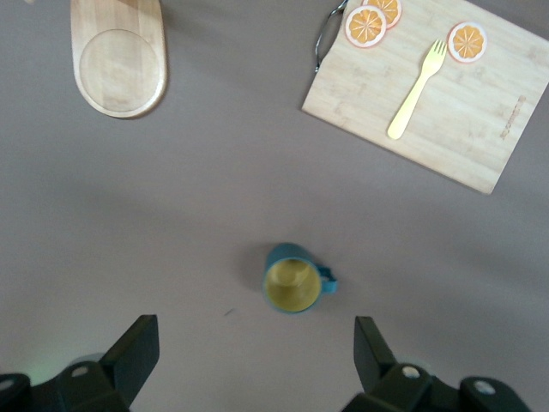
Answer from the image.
**Turn the image a quarter turn counterclockwise. Which of the handle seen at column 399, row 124 or the cup would then be further right?**
the cup

**Moving from the handle to the cup, does the horizontal pixel coordinate increase?**
no

**Which way, leftward or rightward in the camera's view, must the cup be slid to knock into the handle?**
rightward

**If this photo were turned upside down, which would then appear lower in it: the handle or the cup?**
the handle

